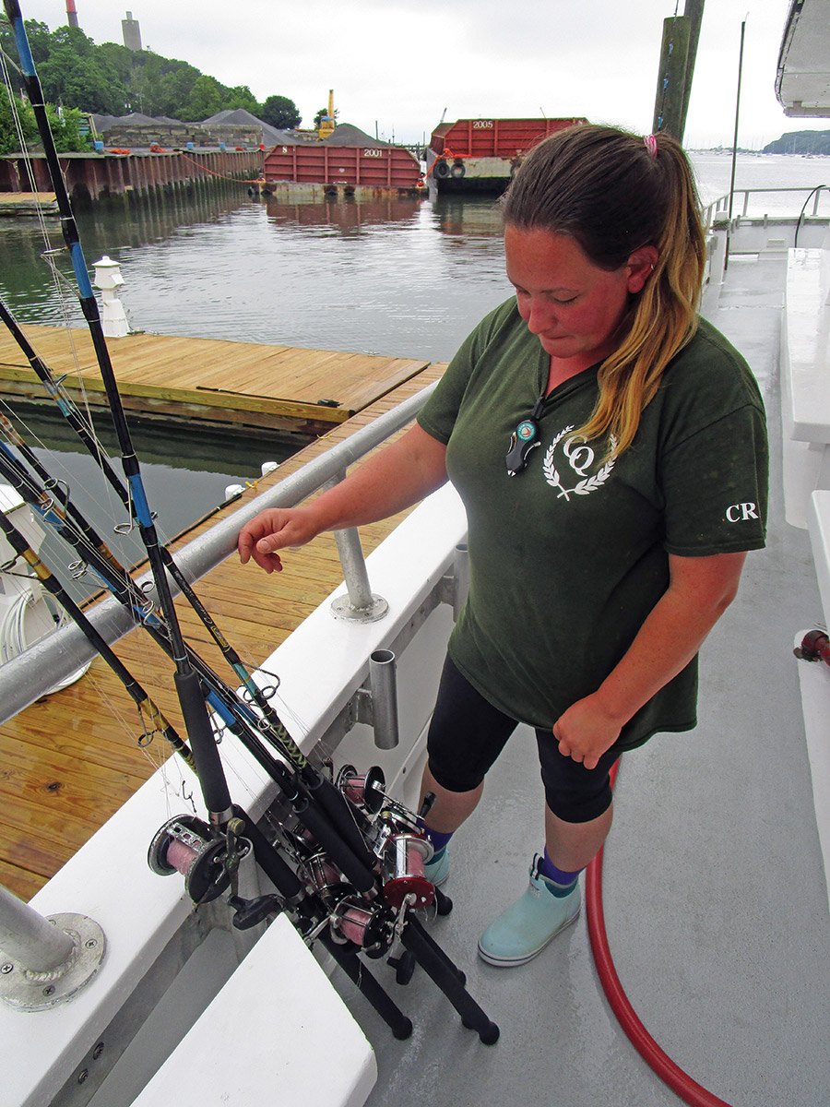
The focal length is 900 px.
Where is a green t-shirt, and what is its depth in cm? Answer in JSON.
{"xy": [587, 515], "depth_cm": 128.9}
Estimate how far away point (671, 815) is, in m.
2.088
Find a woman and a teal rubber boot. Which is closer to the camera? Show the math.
Woman: at (571, 497), depth ≈ 129.5 cm
Teal rubber boot: at (527, 923), depth ≈ 179.8 cm
Compare the depths: 129.5 < 179.8
Closer: woman
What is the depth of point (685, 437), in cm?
121.0
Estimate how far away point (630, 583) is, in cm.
135.6
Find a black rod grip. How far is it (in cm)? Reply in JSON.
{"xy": [203, 743], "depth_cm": 127.0}
